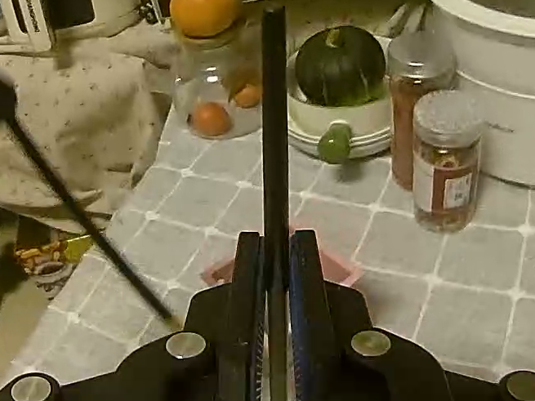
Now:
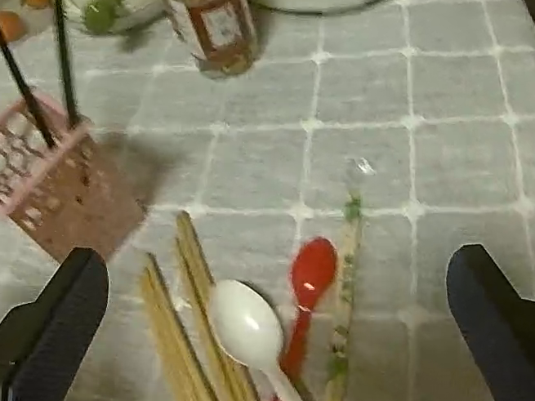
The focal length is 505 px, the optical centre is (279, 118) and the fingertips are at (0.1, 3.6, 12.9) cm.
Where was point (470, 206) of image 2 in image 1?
out of view
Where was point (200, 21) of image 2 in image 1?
[441, 184]
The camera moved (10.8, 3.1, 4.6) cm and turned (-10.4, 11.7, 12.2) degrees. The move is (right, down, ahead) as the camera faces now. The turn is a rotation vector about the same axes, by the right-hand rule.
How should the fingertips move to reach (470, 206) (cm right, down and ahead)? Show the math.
Same point in image 1: out of view, so can't triangulate
Depth by eye ≈ 29.0 cm
Right of the camera ≈ 11.7 cm
Down from the camera ≈ 5.4 cm
From the fingertips = (right, down, depth) − fingertips = (11.7, 5.4, 29.0) − (0.1, 3.6, 12.9) = (11.6, 1.8, 16.1) cm
If I closed now, would that point be between the fingertips? no
